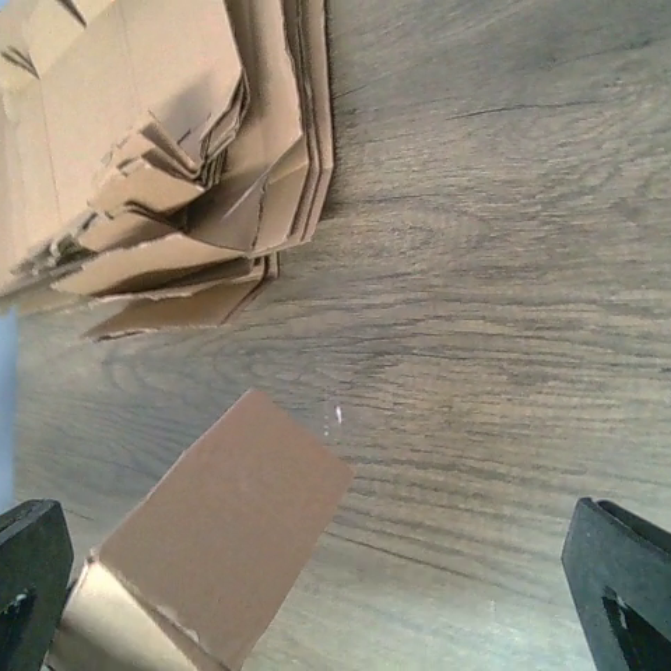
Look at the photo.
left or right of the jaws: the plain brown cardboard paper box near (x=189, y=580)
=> left
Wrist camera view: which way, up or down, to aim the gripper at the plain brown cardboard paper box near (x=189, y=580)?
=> down
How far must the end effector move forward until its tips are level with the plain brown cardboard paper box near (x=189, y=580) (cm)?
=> 5.4 cm
